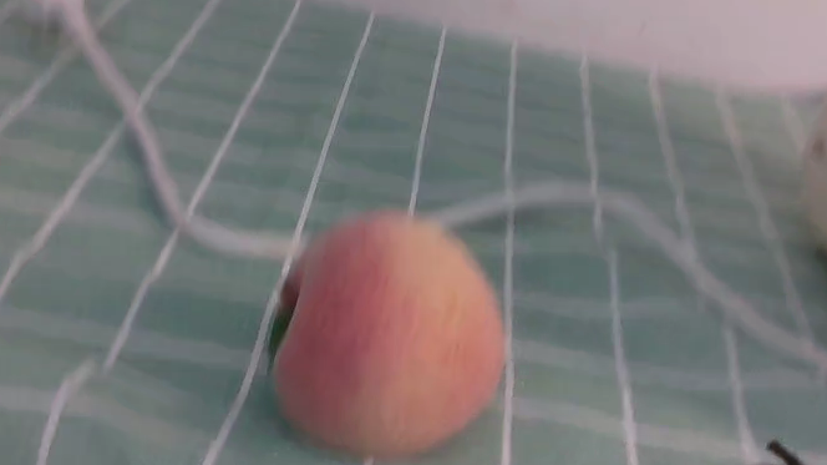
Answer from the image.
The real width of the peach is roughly 7.5 centimetres.
